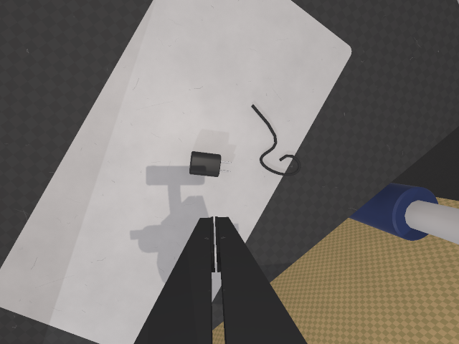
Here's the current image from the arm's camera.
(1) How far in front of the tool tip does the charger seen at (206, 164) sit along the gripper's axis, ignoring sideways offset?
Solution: 7 inches
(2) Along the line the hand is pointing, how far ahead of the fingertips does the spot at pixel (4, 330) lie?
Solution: 4 inches
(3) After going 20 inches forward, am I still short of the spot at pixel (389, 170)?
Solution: Nope
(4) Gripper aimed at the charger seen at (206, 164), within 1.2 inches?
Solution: Yep
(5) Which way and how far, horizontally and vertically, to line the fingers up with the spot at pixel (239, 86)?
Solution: 2 inches right, 3 inches up
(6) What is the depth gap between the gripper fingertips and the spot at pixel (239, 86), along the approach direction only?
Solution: 9 inches
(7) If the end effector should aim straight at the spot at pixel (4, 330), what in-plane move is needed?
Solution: 11 inches left, 9 inches down
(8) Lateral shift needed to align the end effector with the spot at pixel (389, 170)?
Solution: 12 inches right
